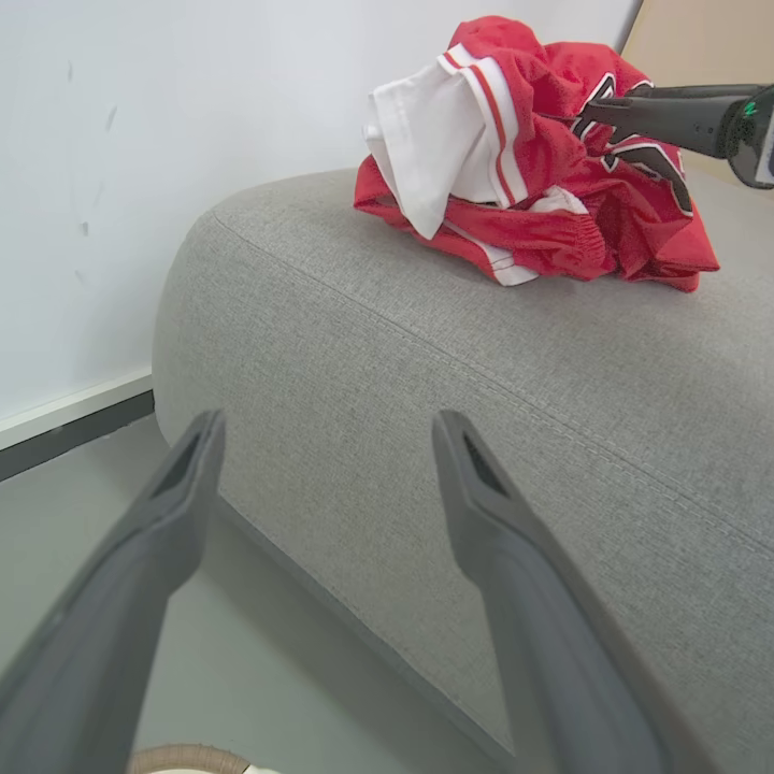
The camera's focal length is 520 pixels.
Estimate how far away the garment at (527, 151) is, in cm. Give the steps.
Real size ≈ 19.1 cm
Endpoints: (369, 146), (680, 157)
Size in the image = √((680 - 369)² + (157 - 146)²) = 311 px
Distance from the camera = focal length · real size / size in the image = 520 · 19.1 / 311 = 31.9 cm
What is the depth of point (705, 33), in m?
1.01
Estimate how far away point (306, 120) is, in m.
0.61
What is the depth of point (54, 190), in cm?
43.3
